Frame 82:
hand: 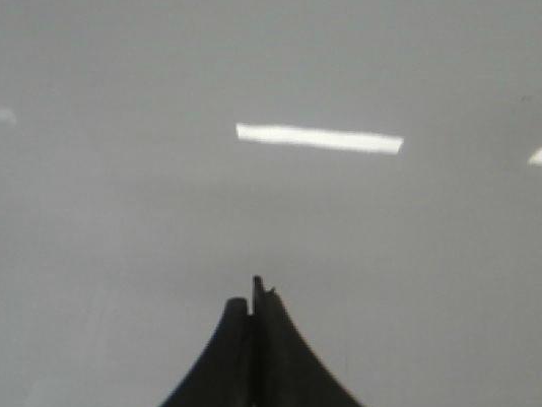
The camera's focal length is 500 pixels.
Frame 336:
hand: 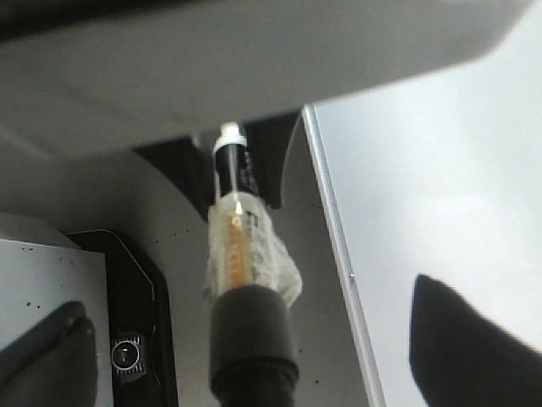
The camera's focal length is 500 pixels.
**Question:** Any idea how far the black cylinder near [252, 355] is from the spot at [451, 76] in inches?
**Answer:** 12.8

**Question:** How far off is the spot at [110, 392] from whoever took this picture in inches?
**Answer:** 33.3

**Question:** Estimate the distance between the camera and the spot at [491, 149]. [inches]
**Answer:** 13.6

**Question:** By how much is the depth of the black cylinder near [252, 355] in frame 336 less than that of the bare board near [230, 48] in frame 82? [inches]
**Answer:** 12.0

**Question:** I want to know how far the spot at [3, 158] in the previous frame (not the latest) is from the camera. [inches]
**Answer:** 16.6

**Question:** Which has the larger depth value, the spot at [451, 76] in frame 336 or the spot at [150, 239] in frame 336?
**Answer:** spot at [150, 239] in frame 336

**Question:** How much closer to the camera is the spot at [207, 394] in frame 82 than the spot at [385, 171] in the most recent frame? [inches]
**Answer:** 13.6

